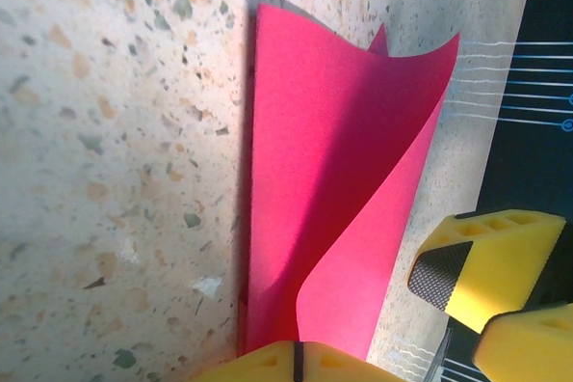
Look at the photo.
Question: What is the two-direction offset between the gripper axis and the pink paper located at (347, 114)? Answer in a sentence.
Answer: You point straight at the pink paper located at (347, 114) after moving 0.5 in right and 2.1 in up.

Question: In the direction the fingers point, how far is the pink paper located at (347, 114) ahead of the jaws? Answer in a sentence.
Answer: For the fingertips to be even with the pink paper located at (347, 114), the arm must advance 1.5 in.

